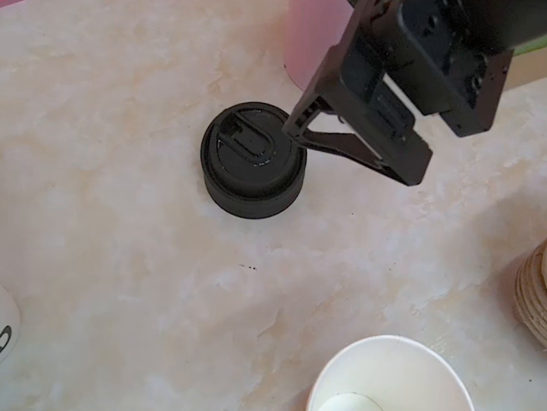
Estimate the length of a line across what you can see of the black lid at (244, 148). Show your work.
Actual size: about 9.4 cm
Endpoints: (224, 110), (279, 212)
Size in pixels = sqrt((279 - 224)^2 + (212 - 110)^2) = 116 px
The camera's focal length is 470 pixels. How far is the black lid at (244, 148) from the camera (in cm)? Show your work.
Distance from the camera = focal length * actual size / size in pixels = 470 * 9.4 / 116 = 38.1 cm
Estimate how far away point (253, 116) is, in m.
0.411
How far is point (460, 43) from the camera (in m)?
0.163
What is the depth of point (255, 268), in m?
0.385
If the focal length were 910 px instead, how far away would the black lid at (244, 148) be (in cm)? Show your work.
Distance from the camera = focal length * actual size / size in pixels = 910 * 9.4 / 116 = 73.7 cm
